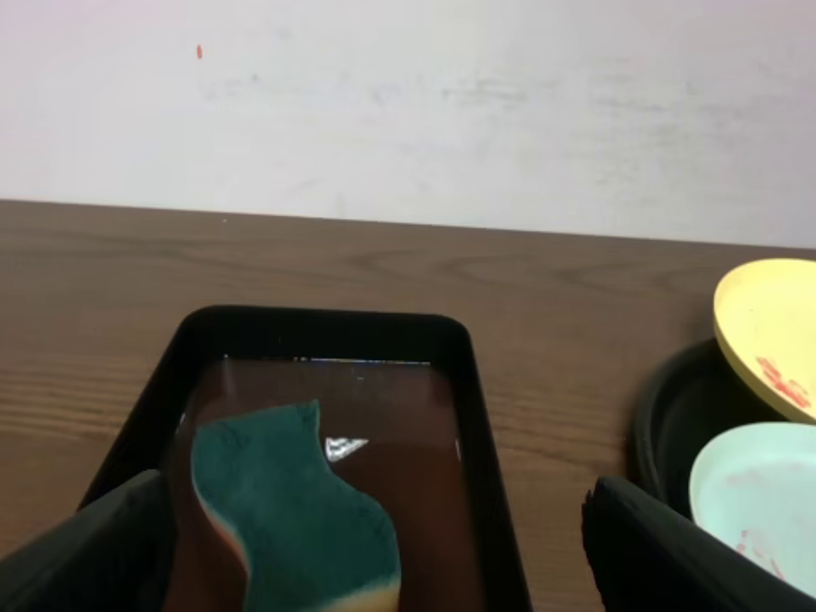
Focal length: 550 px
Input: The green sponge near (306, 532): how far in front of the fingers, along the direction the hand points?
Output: 4.0 inches.
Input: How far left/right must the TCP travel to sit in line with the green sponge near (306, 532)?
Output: Left 1.3 inches.
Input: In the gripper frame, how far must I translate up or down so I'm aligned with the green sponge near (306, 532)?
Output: Down 4.8 inches.
